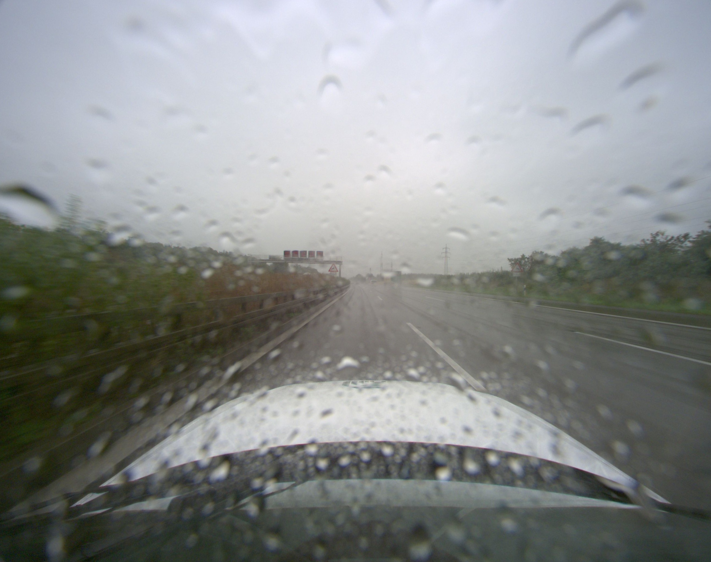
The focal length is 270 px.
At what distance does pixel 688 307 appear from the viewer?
38.6ft

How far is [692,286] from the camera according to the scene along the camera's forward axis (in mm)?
14576

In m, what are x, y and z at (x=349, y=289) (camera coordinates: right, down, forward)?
(-1.22, 1.19, 30.84)

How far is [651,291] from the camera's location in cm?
1595

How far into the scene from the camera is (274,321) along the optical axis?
9078mm

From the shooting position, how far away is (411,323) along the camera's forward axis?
361 inches

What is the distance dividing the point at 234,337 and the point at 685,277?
23699 millimetres

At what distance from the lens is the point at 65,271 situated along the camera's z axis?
274 cm

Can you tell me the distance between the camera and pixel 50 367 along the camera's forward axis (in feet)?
8.22

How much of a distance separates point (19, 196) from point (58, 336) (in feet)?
4.37

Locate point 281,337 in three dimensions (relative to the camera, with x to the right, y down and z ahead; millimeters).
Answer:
(-2158, 1560, 7251)

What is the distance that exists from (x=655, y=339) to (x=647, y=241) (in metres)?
19.0

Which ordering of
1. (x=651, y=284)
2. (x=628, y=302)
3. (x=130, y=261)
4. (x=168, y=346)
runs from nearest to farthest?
(x=130, y=261) < (x=168, y=346) < (x=628, y=302) < (x=651, y=284)

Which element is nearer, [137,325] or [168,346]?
[137,325]

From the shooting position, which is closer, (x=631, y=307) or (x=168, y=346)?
(x=168, y=346)

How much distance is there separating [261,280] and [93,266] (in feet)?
19.5

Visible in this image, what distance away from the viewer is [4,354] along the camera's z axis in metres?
2.33

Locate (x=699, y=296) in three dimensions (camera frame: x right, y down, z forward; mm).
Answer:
(17336, 863, 13595)

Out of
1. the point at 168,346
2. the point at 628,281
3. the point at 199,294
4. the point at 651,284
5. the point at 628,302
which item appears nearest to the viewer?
the point at 168,346

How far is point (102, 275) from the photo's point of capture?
3.20 metres

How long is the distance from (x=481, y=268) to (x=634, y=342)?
23.2m

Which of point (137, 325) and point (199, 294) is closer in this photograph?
point (137, 325)

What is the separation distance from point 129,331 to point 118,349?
1.26 ft
